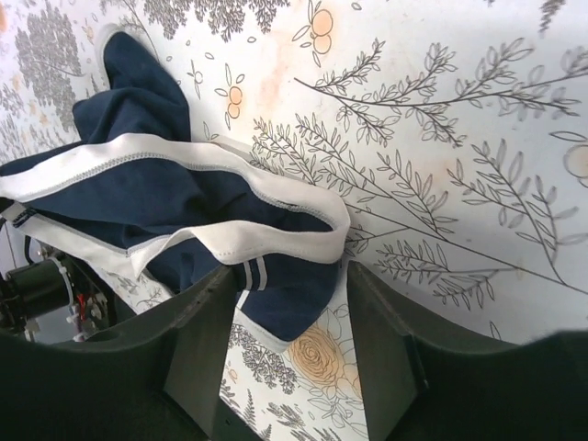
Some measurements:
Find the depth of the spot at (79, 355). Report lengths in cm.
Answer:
4.4 cm
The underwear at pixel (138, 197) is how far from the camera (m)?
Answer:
0.167 m
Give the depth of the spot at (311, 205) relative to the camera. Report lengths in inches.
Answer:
6.4 in
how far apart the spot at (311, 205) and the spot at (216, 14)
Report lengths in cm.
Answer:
11.0 cm
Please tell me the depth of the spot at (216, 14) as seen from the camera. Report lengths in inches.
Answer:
7.1 in
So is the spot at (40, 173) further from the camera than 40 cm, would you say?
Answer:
No
